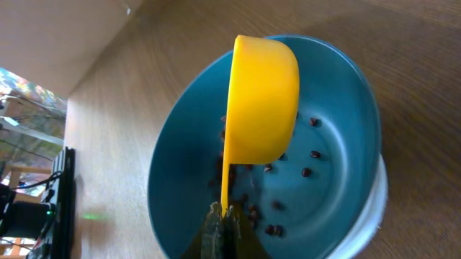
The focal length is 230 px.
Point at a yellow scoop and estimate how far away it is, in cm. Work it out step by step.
Pixel: (264, 73)
Opposite edges: (226, 125), (292, 132)
Size in the image = √((292 − 226)² + (132 − 125)²) = 66 px
Real size ≈ 2.8 cm
Distance = focal length × real size / size in the image = 230 × 2.8 / 66 = 9.8 cm
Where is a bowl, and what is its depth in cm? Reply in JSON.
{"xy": [322, 198], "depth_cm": 16.9}
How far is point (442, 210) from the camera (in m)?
0.160
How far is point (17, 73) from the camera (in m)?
0.768
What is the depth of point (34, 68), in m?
0.776
